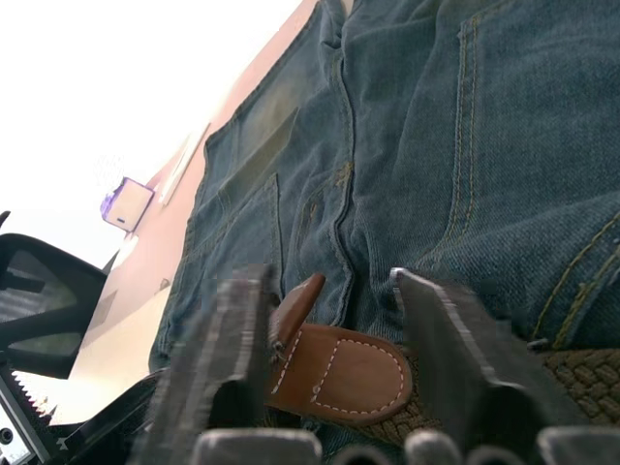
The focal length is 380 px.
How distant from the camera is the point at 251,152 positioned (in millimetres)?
395

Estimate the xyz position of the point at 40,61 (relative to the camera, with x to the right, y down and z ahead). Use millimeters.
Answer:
(-613, -384, 845)

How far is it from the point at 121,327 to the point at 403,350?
514 mm

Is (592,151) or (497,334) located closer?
(497,334)

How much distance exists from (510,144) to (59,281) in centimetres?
101.2

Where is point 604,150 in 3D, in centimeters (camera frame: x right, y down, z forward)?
(9.2, -2.5, 11.8)

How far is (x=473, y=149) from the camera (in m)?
0.16

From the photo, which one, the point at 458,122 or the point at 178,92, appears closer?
the point at 458,122

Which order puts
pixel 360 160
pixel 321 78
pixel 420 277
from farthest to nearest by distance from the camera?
pixel 321 78 > pixel 360 160 > pixel 420 277

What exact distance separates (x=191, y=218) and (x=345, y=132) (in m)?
0.27

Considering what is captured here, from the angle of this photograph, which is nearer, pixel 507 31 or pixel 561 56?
pixel 561 56

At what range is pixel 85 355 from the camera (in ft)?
2.05

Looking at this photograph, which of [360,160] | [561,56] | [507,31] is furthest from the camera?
[360,160]

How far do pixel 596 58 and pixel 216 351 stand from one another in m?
0.16

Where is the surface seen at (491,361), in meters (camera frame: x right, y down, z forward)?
(0.029, 0.021, 0.060)

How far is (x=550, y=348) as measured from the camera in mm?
96

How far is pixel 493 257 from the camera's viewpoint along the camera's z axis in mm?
129

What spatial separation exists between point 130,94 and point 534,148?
934mm

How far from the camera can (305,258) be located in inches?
8.57

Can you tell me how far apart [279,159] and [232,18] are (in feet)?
1.74

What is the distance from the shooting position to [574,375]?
3.32 inches

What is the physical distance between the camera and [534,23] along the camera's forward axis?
164mm

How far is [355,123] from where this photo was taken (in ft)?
0.78
